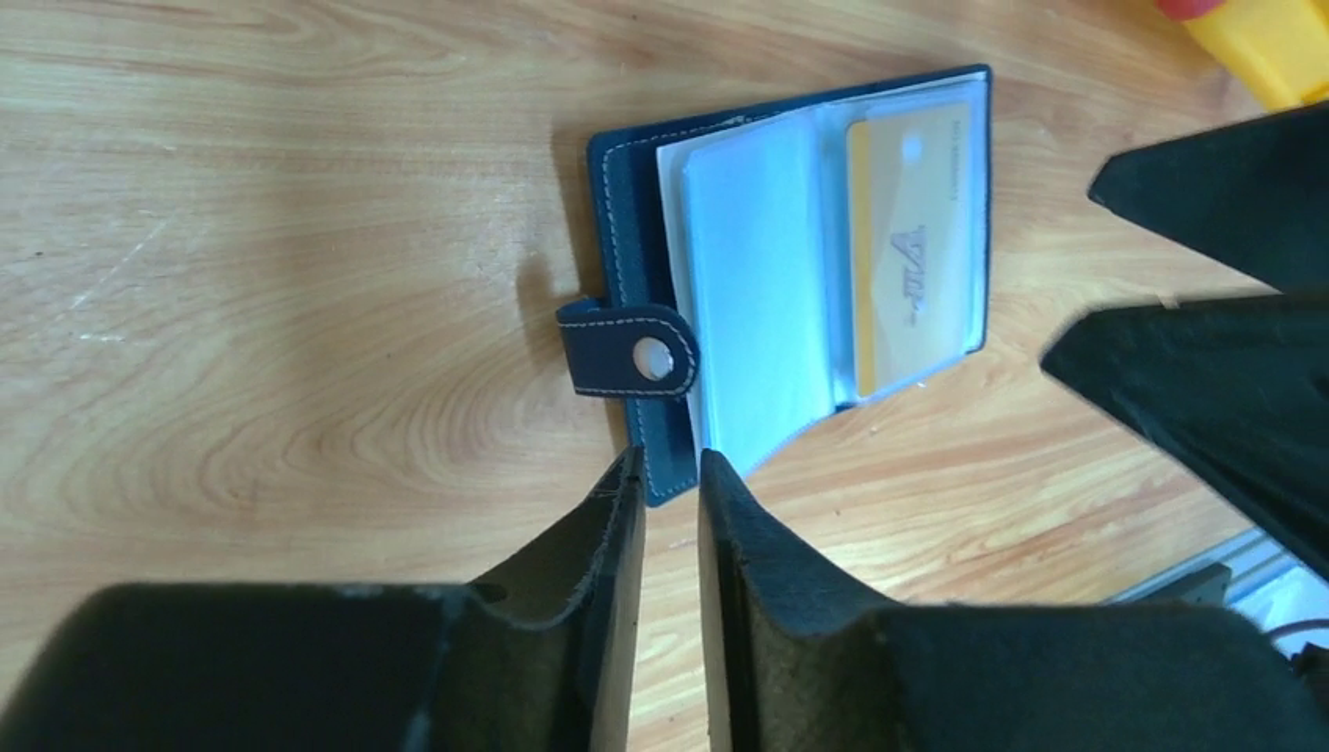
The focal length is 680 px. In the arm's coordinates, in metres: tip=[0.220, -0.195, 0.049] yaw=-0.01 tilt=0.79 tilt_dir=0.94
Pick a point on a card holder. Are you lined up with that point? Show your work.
Card holder: at (629, 340)
Where the gripper would land if lowered straight down: (587, 407)
Gap right in the picture ≈ -0.004 m
Gap up in the picture ≈ 0.026 m
Picture right, in the arm's axes = (cos(yaw), sin(yaw)) = (cos(-0.01), sin(-0.01)) = (1.000, -0.010)
Picture up, in the arm's axes = (-sin(yaw), cos(yaw)) = (0.010, 1.000)
Move = gap right * picture right + gap up * picture up = -0.004 * (1.000, -0.010) + 0.026 * (0.010, 1.000) = (-0.004, 0.026) m
Target = tip + move = (0.220, -0.195) + (-0.004, 0.026) = (0.216, -0.169) m
Distance to move = sqrt((-0.004)^2 + 0.026^2) = 0.026 m
Lined up (within 0.02 m)? 0.026 >= 0.02, so no
